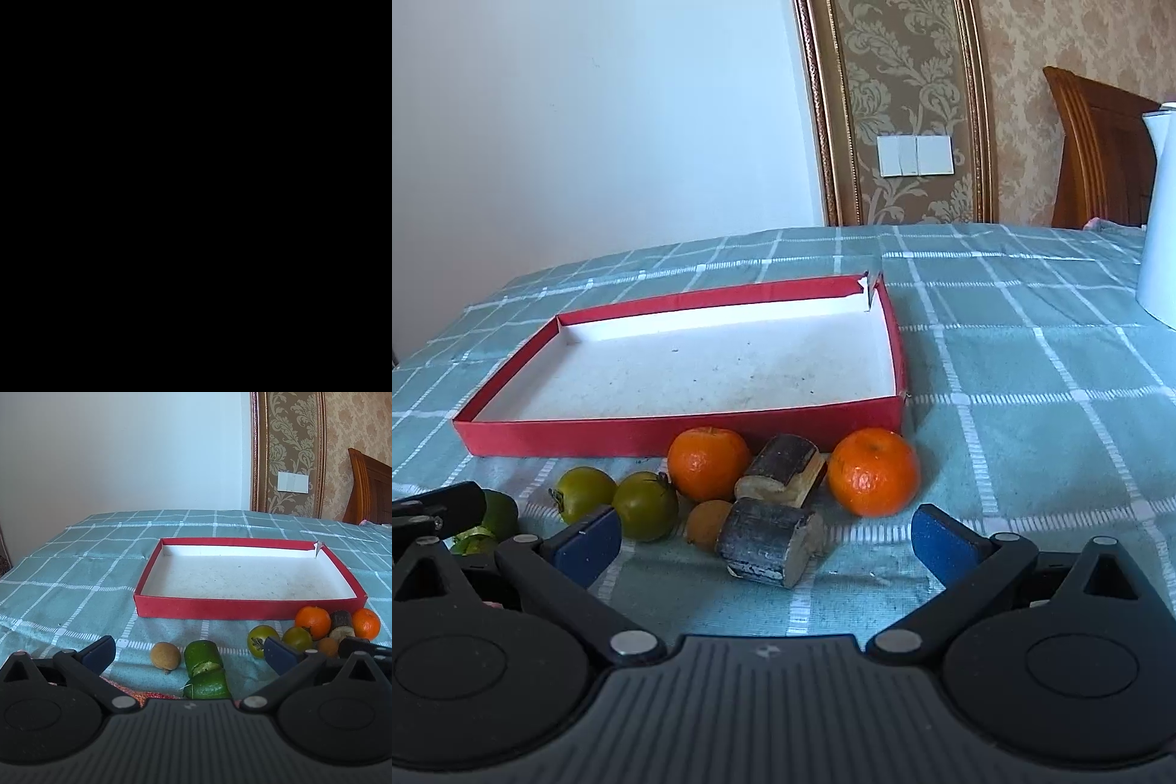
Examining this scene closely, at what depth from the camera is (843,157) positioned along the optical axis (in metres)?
0.81

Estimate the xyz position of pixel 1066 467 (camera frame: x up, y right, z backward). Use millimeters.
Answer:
(-41, 157, -212)

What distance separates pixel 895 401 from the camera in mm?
230

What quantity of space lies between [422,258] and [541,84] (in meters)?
0.52

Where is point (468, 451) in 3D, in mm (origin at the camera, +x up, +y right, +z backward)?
(-46, -249, -293)

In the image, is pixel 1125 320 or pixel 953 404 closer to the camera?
pixel 953 404

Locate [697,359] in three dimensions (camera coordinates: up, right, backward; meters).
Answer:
(0.026, -0.069, -0.357)

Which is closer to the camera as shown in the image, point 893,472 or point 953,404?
point 893,472

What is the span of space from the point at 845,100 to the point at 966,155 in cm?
30.0

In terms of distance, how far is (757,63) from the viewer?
75.6 cm

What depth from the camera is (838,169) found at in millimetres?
824

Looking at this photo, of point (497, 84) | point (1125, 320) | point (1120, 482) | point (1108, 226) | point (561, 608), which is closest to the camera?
point (561, 608)

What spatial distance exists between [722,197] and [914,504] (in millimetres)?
856

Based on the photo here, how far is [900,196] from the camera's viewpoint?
34.32 inches

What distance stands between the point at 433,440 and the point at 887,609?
0.39 meters

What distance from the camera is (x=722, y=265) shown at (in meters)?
0.58

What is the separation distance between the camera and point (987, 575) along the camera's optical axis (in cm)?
7.3

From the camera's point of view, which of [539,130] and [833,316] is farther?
[539,130]

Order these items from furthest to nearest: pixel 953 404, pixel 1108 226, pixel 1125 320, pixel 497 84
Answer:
pixel 1108 226, pixel 497 84, pixel 1125 320, pixel 953 404

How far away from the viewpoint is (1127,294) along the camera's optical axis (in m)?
0.40

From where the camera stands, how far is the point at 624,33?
0.68m

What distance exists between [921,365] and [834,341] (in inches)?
2.90

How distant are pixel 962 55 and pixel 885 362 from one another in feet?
2.87
